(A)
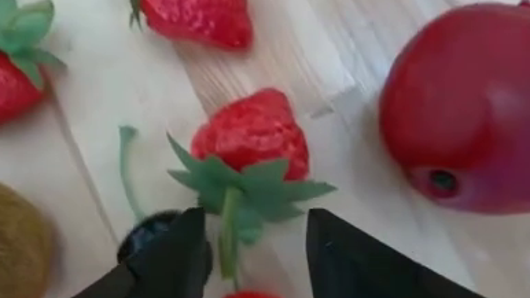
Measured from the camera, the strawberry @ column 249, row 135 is 4.3 inches away.
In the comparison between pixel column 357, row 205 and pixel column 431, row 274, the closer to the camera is pixel column 431, row 274.
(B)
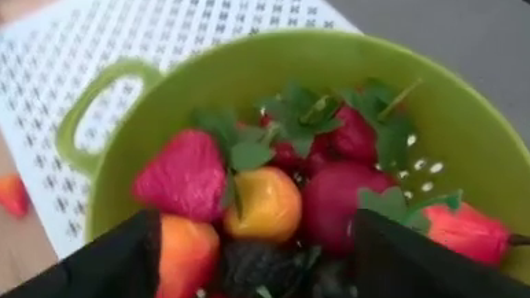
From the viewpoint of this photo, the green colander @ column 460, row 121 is 6.9 inches away.
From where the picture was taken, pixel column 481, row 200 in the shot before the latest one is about 3.8 inches away.
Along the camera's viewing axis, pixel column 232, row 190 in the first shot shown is 4.3 inches out.
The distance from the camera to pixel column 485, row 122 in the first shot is 3.5 inches.
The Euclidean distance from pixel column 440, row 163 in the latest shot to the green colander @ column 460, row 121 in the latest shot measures 0.8 inches.
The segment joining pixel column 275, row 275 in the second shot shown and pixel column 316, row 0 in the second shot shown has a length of 8.1 inches.
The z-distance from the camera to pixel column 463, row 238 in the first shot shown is 5.0 inches.
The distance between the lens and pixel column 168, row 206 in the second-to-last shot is 5.4 inches.
